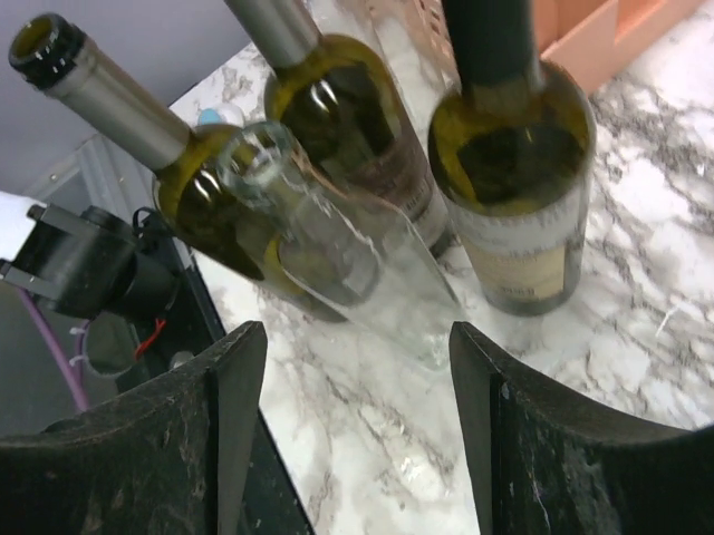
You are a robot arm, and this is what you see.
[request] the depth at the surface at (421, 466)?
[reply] That's 35.4 cm.
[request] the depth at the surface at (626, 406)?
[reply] That's 31.8 cm.
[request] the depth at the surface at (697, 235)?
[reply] That's 33.8 cm.
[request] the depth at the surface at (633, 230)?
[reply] That's 35.6 cm.
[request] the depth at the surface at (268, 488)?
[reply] That's 39.2 cm.
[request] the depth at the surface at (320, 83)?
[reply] That's 23.5 cm.
